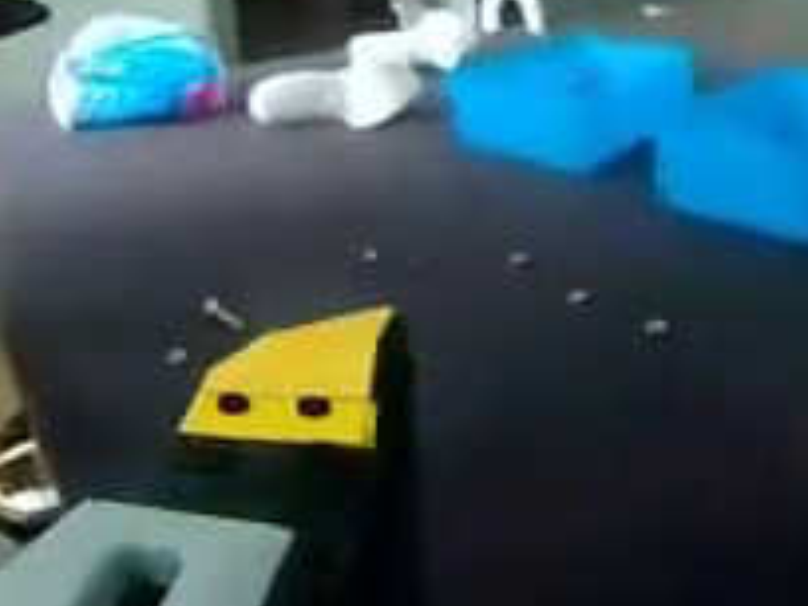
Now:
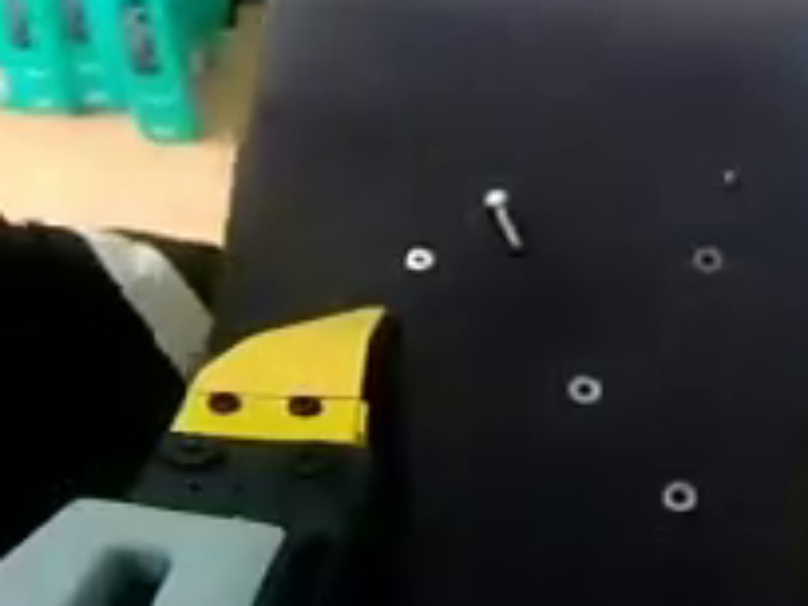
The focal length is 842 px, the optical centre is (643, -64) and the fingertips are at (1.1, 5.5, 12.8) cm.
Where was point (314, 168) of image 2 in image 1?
[82, 356]
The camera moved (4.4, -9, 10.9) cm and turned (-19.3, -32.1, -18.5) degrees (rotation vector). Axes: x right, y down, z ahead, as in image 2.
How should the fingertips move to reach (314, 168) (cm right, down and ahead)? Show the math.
Same point in image 1: (82, 356)
Lens distortion: too large to triangulate
Depth ≈ 29.4 cm
Right of the camera ≈ -12.5 cm
Down from the camera ≈ 8.8 cm
Offset = (right, down, depth) − fingertips = (-12.5, 8.8, 29.4) − (1.1, 5.5, 12.8) = (-13.6, 3.3, 16.6) cm
Between the fingers? no
